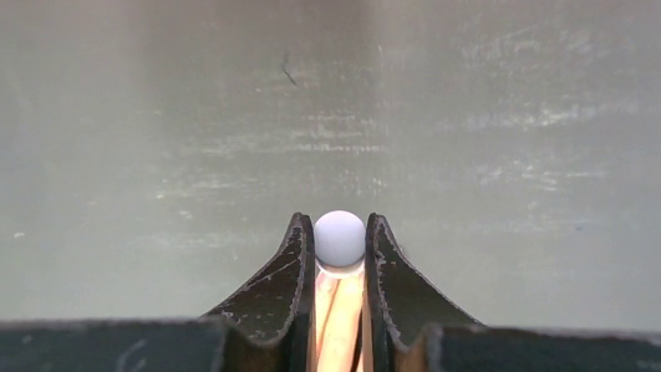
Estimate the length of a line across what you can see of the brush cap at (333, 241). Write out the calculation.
True span ≈ 1.2 cm
Endpoints: (315, 241), (364, 241)
Span in the image = 364 − 315 = 49 px
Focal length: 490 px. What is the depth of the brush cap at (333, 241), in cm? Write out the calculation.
Distance from the camera = focal length × true span / span in the image = 490 × 1.2 / 49 = 12.0 cm
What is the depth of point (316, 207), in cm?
26.0
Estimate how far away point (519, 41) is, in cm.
22.4
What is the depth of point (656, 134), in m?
0.226
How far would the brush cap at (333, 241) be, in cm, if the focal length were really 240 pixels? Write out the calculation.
Distance from the camera = focal length × true span / span in the image = 240 × 1.2 / 49 = 5.9 cm
